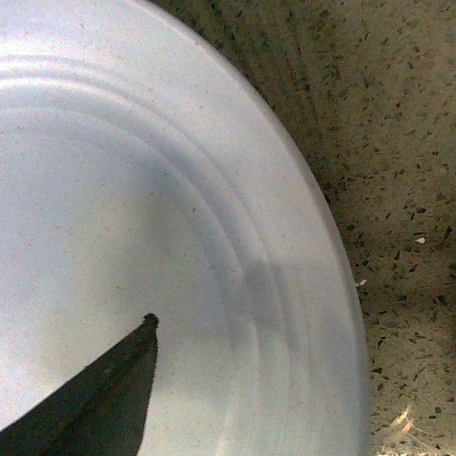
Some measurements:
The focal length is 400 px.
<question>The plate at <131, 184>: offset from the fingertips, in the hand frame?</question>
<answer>2.0 in to the left, 1.0 in up and 1.4 in forward</answer>
